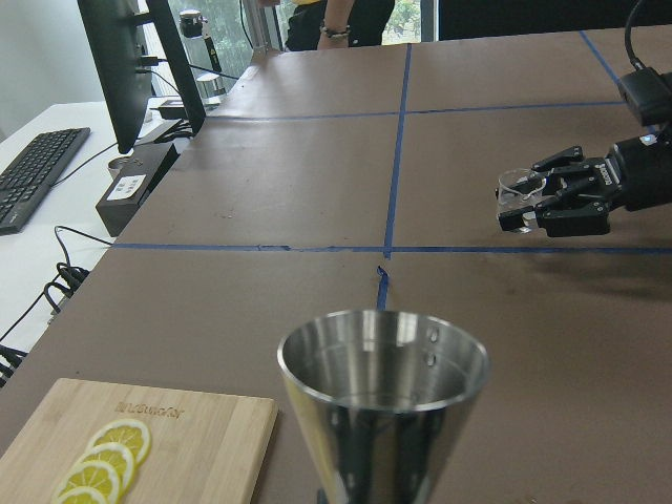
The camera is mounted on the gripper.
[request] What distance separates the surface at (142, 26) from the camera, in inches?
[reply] 40.3 in.
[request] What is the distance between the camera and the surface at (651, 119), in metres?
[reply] 0.479 m.
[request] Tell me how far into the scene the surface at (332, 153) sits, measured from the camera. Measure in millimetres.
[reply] 836 mm.
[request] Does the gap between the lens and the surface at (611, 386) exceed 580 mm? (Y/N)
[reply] N.
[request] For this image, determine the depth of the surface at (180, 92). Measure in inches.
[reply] 41.4 in.
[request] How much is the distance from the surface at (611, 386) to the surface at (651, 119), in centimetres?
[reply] 26.4 cm.
